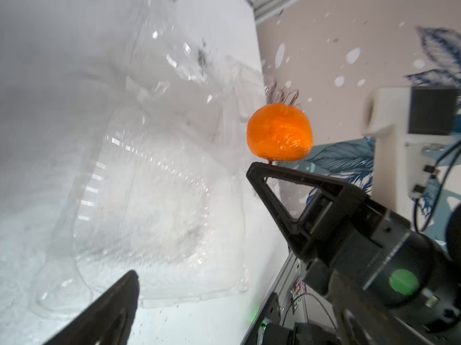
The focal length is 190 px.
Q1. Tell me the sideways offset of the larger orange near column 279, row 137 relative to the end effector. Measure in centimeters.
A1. right: 3.5

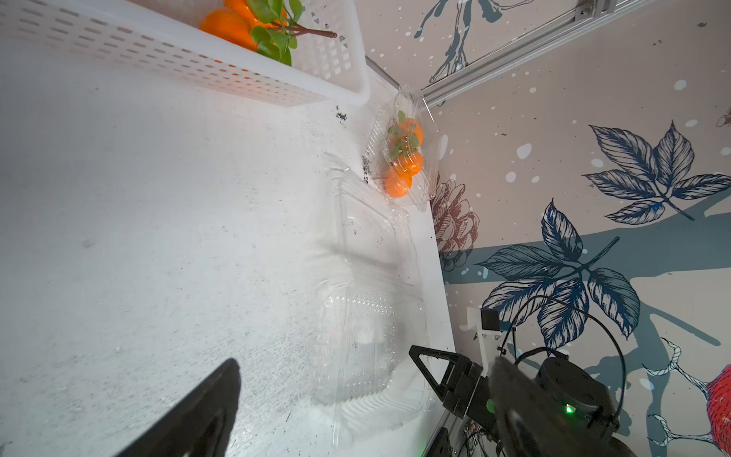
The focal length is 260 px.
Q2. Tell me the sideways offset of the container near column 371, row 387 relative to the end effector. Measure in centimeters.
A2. right: 1.1

